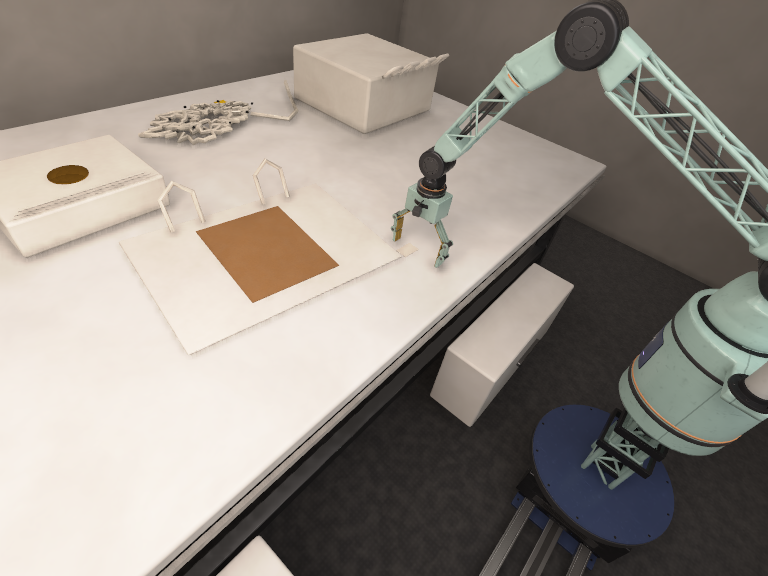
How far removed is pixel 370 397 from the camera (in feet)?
6.173

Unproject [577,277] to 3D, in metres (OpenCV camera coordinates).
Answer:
(1.219, -0.066, 2.683)

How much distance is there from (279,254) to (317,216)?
25.0 centimetres

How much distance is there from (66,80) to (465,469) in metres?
2.436

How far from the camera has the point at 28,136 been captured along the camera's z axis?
1.674 meters

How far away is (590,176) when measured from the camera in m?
2.058

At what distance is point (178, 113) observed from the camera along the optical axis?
6.277ft

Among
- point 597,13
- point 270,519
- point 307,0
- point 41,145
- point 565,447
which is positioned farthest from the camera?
point 307,0

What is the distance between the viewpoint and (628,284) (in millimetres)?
2699

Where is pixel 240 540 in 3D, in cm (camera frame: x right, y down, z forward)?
(-41.2, 72.5, 122.2)

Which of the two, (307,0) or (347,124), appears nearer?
(347,124)

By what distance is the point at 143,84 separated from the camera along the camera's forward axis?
7.147ft

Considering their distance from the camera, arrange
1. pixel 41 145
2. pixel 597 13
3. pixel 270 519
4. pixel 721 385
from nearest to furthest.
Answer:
pixel 597 13 < pixel 721 385 < pixel 270 519 < pixel 41 145

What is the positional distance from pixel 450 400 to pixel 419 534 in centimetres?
47.8

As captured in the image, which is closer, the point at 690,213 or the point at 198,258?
the point at 198,258

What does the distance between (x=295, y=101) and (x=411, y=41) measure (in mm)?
1632

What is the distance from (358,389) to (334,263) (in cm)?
44.6

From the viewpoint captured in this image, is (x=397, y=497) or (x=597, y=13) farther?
(x=397, y=497)

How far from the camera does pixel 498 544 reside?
58.51 inches

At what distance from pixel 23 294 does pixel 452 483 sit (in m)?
1.525

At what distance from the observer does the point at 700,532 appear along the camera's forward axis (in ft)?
5.397

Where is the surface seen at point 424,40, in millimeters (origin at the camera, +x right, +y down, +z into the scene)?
(313, -1913, 3291)

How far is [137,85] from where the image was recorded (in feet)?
7.086
